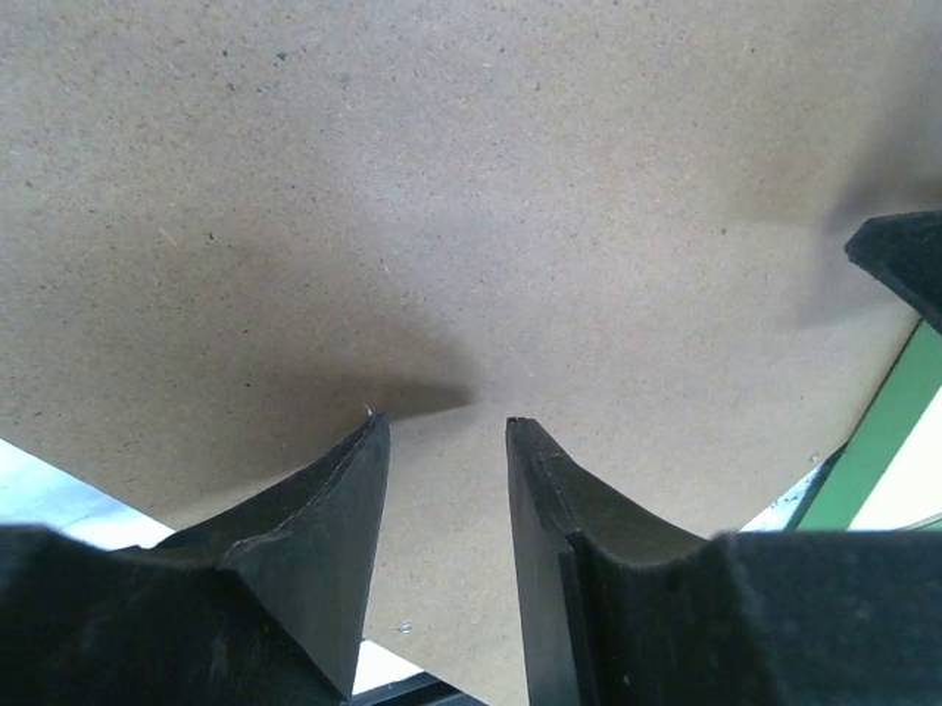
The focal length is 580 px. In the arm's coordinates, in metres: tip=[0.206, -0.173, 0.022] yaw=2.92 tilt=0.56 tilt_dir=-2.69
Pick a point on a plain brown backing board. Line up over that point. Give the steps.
Plain brown backing board: at (452, 216)
Spot straight below the gripper: (433, 409)
Gap right in the image: about 0.007 m
Gap up in the image: about 0.053 m
Image right, in the arm's axes = (cos(yaw), sin(yaw)) = (cos(2.92), sin(2.92)) = (-0.976, 0.220)
Image up, in the arm's axes = (-sin(yaw), cos(yaw)) = (-0.220, -0.976)
Move = gap right * image right + gap up * image up = 0.007 * (-0.976, 0.220) + 0.053 * (-0.220, -0.976) = (-0.018, -0.050) m
Goal = tip + move = (0.206, -0.173) + (-0.018, -0.050) = (0.188, -0.223) m
Distance to move = sqrt((-0.018)^2 + (-0.050)^2) = 0.053 m
Lined up already (within 0.02 m)? 0.053 >= 0.02, so no
